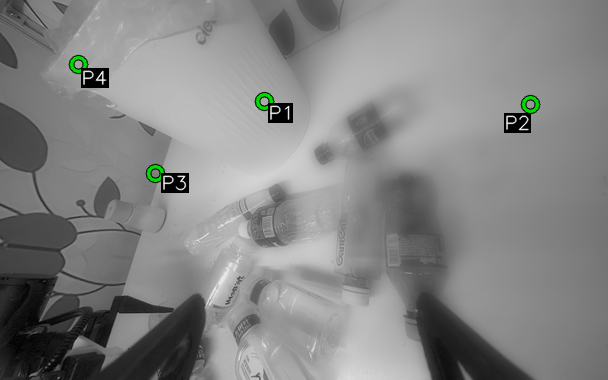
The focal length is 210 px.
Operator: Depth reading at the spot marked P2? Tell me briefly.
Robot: Depth: 257 mm.
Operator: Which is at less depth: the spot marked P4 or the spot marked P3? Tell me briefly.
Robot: The spot marked P4 is closest.
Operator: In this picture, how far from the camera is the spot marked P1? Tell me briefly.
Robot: That's 331 mm.
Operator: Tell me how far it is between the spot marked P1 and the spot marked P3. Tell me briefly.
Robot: It comes to 635 mm.
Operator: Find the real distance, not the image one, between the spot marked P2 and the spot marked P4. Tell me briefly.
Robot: Around 494 mm.
